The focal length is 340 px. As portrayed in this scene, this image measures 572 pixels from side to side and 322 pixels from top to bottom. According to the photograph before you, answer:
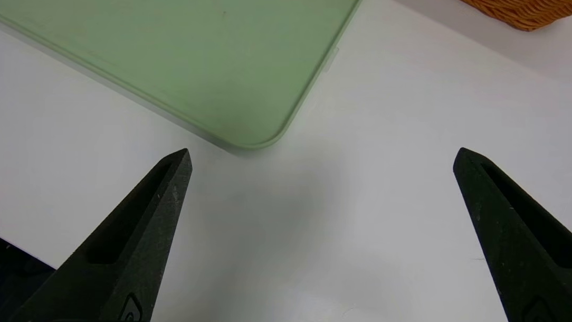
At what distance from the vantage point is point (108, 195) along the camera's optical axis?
0.268m

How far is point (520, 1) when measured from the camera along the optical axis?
329 mm

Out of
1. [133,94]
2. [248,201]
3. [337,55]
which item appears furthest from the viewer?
[337,55]

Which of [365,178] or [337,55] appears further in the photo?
[337,55]

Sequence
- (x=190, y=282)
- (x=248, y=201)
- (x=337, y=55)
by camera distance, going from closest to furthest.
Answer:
(x=190, y=282), (x=248, y=201), (x=337, y=55)

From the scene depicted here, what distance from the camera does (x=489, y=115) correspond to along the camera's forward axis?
12.75 inches

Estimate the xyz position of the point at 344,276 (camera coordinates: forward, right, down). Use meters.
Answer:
(0.264, 0.046, 0.091)

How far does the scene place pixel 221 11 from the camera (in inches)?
12.95

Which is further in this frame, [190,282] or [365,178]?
[365,178]

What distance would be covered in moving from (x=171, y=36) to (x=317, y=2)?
14.5 cm

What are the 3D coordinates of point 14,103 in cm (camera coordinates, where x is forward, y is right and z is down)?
(28.5, -22.3, -4.7)

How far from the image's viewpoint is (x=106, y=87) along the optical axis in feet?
0.971

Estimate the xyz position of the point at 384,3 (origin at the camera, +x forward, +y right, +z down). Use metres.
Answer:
(0.354, 0.101, -0.161)

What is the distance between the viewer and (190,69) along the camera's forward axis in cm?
30.7

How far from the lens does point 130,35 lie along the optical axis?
0.312 metres

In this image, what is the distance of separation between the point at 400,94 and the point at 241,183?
170mm

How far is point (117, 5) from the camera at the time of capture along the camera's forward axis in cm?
32.0

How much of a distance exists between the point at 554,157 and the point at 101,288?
384 millimetres

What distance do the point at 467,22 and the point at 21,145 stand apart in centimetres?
43.0

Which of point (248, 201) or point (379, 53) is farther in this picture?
point (379, 53)

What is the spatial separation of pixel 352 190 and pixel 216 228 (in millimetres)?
116

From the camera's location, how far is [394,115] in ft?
1.030

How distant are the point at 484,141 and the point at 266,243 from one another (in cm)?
22.1
